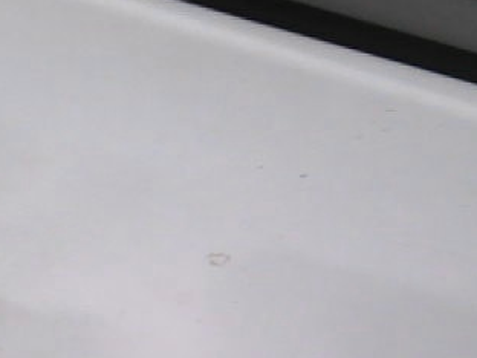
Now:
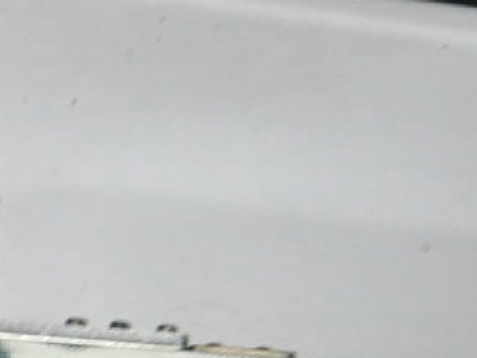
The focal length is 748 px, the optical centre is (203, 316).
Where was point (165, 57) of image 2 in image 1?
[394, 146]
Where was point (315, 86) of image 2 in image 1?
out of view
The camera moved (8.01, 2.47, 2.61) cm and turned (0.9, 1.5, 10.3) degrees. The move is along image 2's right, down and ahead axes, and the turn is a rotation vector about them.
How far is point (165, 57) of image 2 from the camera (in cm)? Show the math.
Same point in image 1: (394, 146)
Lens distortion: small
Without the rotation = (394, 146) rotated by (-0.9, -1.5, -10.3) degrees = (341, 130)
Shift in x = 341 − 165 = 176 px
Pixels from centre = 341 − 203 = 138 px
Depth = (focal length × move right − pixels from centre × move ahead) / shift = (748 × 8.01 − 138 × 2.61) / 176 = (5991.48 − 360.18) / 176 = 5631.3 / 176 = 32.0 cm
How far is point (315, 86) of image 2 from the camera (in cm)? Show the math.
Same point in image 1: out of view, so can't triangulate
Depth by eye ≈ 32.8 cm
